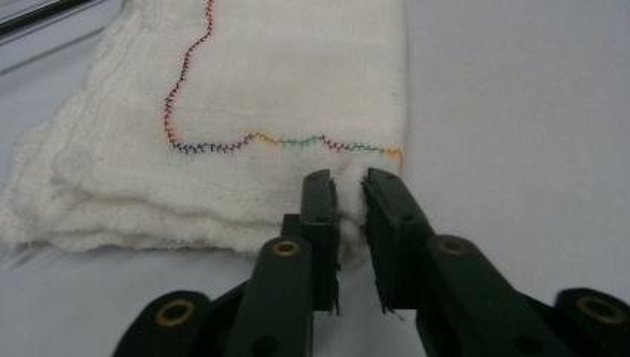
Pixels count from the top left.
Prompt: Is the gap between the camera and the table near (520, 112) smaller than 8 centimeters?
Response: no

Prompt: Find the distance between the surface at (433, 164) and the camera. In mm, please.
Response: 133 millimeters

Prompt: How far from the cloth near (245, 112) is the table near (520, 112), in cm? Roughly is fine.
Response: 13 centimeters

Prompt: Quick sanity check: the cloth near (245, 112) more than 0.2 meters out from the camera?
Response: no

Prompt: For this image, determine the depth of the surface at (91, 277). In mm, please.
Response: 107 millimeters

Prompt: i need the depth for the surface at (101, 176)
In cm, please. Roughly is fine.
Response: 9 centimeters

